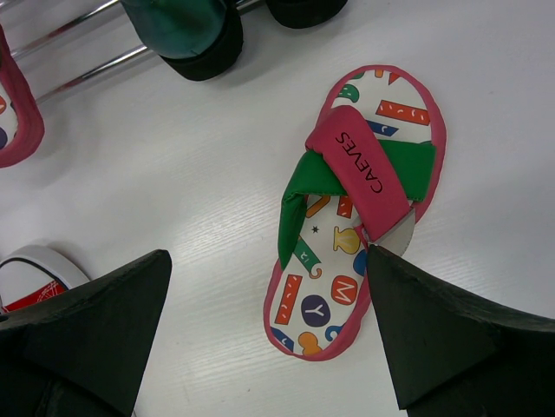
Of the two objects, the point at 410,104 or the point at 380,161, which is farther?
the point at 410,104

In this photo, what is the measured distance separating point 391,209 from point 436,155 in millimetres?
72

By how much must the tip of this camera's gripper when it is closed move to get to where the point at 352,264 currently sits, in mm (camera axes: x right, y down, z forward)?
(64, 24, 127)

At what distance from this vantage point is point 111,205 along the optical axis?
36.2cm

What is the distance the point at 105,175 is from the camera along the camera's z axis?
363 mm

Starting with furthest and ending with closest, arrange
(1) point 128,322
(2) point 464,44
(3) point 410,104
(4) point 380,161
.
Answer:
1. (2) point 464,44
2. (3) point 410,104
3. (4) point 380,161
4. (1) point 128,322

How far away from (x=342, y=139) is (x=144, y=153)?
0.725ft

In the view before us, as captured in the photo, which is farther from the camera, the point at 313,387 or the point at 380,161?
the point at 313,387

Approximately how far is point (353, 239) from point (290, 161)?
0.316 feet

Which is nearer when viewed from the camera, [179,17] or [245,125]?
[179,17]

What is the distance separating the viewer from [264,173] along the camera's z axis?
32.8 centimetres

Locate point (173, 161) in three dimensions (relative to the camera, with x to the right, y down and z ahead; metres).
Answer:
(-0.107, -0.050, 0.347)

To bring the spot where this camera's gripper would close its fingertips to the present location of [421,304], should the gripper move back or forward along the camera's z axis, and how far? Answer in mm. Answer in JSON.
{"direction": "back", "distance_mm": 56}

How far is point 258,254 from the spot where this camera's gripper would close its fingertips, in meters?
0.18

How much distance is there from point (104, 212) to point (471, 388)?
0.37 meters

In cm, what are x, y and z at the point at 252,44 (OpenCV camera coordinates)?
(-2.5, -16.0, 32.9)

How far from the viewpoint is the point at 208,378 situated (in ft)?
1.12

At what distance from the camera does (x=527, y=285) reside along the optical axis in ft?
0.93

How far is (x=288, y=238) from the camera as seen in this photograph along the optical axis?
26.4 cm

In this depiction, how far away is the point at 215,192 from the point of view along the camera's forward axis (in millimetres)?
338

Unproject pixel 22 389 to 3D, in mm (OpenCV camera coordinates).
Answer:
(-49, 34, 65)

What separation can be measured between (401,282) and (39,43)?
0.46m

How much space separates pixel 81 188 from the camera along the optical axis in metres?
0.37

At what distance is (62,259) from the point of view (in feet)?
1.17

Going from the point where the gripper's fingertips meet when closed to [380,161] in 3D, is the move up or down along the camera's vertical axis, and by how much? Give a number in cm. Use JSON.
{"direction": "up", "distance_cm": 5.3}

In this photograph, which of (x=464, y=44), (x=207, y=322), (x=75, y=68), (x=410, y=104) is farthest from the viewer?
(x=75, y=68)

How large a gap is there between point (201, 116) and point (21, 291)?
24.8cm
